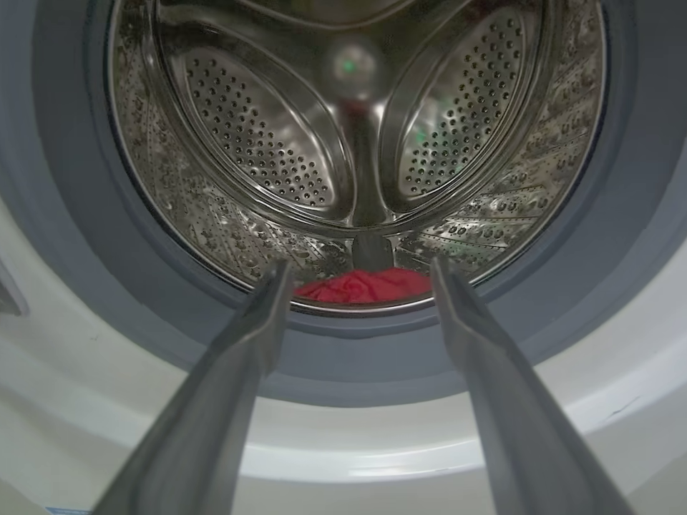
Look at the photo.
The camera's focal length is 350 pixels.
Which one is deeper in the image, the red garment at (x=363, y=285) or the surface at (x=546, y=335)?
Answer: the red garment at (x=363, y=285)
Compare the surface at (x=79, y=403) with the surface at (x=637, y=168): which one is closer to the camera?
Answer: the surface at (x=637, y=168)
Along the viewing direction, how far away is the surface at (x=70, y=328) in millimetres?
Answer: 220 millimeters
